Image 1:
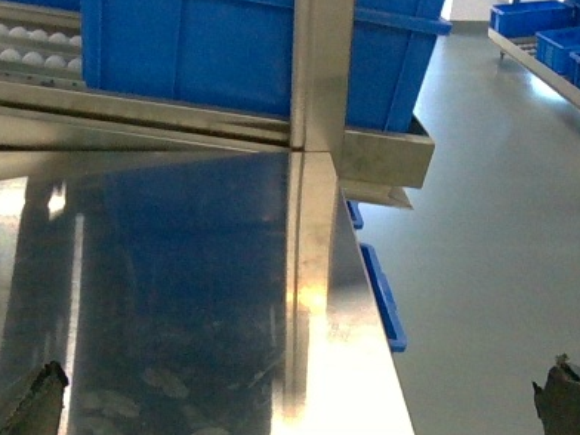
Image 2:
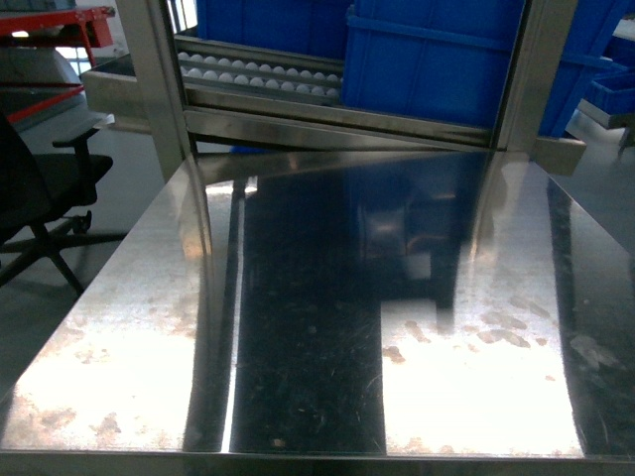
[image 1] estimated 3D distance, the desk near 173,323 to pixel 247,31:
45.6 cm
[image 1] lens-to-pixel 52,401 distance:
9.7 cm
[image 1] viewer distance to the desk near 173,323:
44.0 cm
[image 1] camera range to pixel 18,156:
70.9 cm
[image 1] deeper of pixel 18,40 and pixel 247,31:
Pixel 18,40
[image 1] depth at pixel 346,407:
37.2 cm
